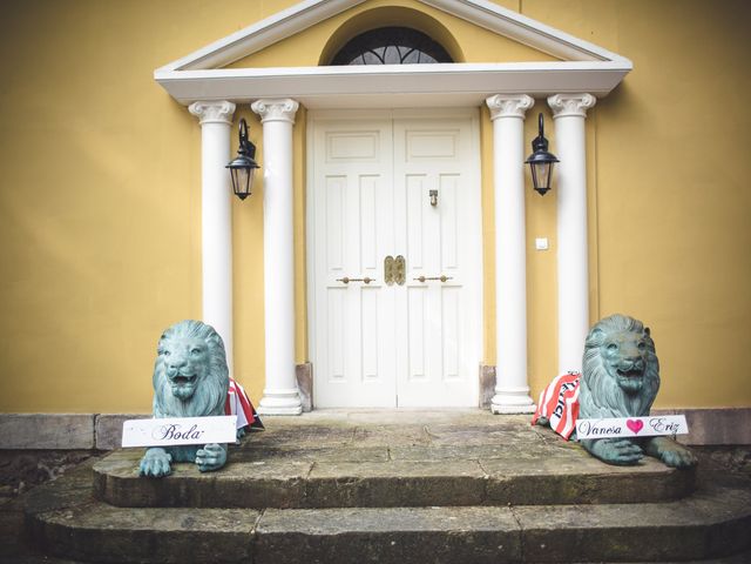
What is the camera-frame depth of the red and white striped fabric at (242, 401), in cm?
529.7
